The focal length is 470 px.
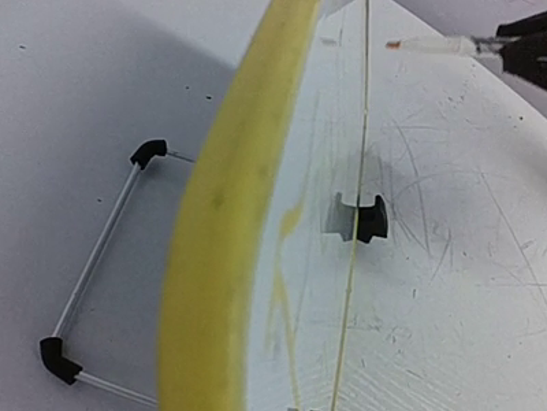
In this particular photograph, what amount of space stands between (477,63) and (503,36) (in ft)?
1.455

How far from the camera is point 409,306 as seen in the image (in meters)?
0.303

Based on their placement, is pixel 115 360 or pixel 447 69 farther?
pixel 447 69

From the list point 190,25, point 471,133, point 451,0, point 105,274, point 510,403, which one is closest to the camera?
point 105,274

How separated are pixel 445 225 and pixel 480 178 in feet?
0.311

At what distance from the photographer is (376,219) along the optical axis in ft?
1.013

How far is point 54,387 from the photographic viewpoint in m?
0.199

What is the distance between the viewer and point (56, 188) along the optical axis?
0.858ft

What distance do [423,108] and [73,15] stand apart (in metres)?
0.349

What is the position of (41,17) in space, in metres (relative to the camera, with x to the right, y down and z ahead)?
(-0.199, -0.161, 0.343)

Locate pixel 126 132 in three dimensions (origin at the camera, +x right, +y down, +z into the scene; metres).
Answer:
(-0.100, -0.050, 0.305)

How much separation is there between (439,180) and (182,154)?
22.6 centimetres

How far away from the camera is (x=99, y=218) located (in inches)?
10.28

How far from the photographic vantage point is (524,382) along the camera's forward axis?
0.974 ft

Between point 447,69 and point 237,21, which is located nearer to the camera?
point 237,21

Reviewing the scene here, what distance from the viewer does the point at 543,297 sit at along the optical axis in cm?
35.8

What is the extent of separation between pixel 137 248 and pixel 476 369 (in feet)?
0.785

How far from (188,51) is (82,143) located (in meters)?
0.138

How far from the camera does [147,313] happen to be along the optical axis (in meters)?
0.239

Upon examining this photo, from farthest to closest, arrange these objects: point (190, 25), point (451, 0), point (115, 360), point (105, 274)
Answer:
point (451, 0), point (190, 25), point (105, 274), point (115, 360)

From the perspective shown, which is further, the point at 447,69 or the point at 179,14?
the point at 447,69

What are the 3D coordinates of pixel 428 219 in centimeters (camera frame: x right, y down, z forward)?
(12.4, 1.1, 35.9)

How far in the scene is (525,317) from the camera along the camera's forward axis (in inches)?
13.29
